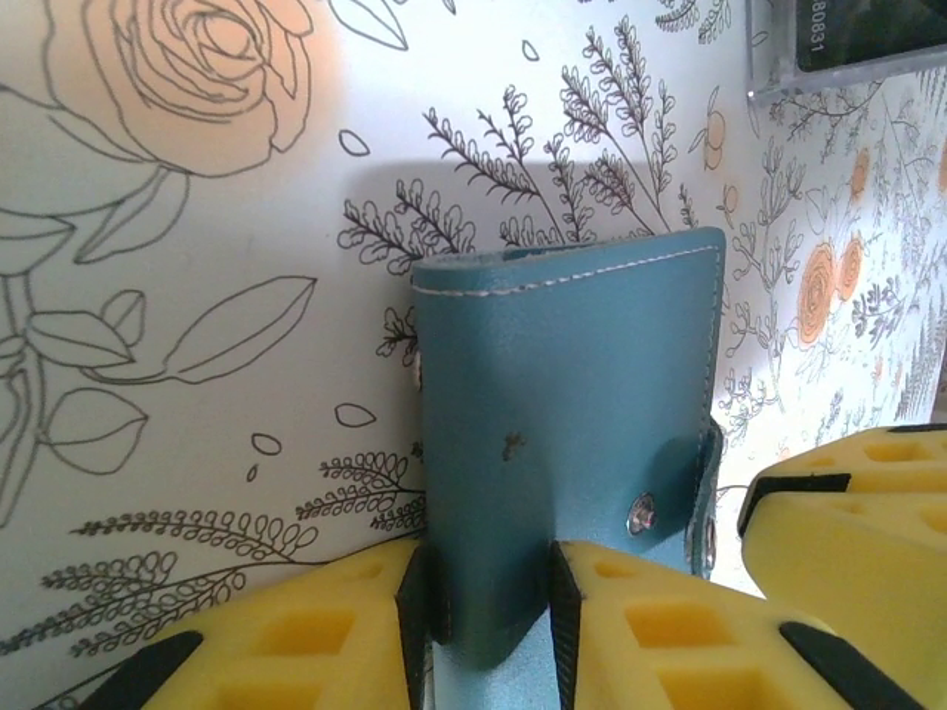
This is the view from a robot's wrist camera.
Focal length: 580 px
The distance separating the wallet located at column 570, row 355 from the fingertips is 1.5 inches.
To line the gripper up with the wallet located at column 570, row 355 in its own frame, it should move 0.5 inches right and 1.4 inches up.
